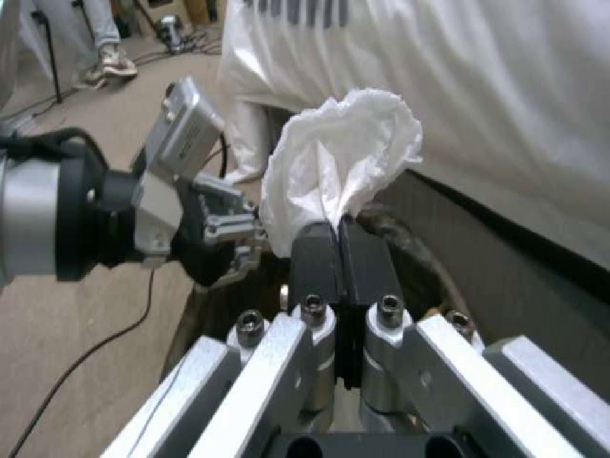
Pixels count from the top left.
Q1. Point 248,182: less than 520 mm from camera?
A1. no

